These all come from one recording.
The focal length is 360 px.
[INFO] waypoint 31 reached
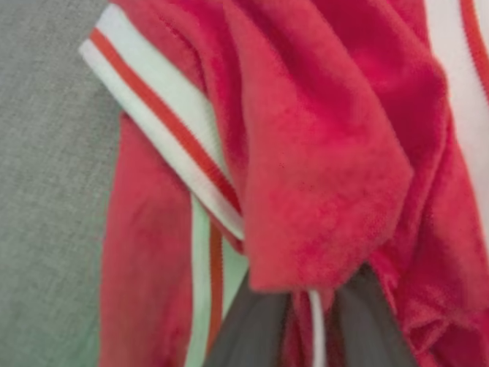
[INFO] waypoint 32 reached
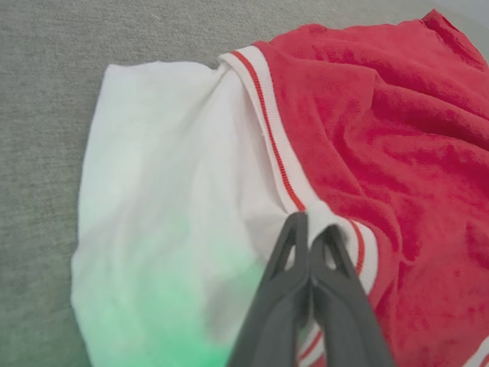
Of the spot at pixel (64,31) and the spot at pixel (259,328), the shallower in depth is the spot at pixel (259,328).
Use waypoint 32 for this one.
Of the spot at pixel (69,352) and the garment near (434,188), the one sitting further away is the garment near (434,188).
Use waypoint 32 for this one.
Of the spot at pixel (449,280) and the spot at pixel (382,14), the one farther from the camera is the spot at pixel (382,14).
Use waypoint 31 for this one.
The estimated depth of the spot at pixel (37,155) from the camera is 15.5 cm.
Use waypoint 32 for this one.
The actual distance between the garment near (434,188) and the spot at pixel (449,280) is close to 4.9 cm.
